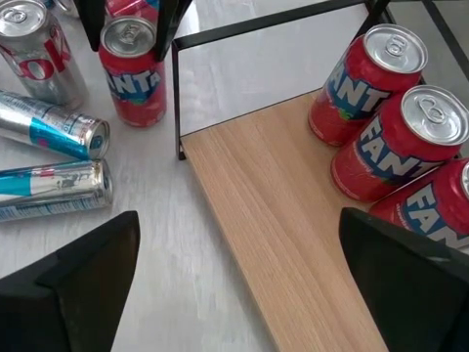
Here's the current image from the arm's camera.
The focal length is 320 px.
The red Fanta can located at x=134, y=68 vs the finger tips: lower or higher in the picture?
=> higher
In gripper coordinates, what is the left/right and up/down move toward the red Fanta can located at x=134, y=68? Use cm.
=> 8.0 to the left, then 4.5 up
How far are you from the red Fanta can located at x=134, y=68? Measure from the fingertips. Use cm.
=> 24.1
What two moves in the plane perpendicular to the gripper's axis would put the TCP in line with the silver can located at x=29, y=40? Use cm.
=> 17.9 to the left, then 7.1 up
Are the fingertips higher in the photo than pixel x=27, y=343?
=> yes
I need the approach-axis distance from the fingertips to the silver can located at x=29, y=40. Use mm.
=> 229
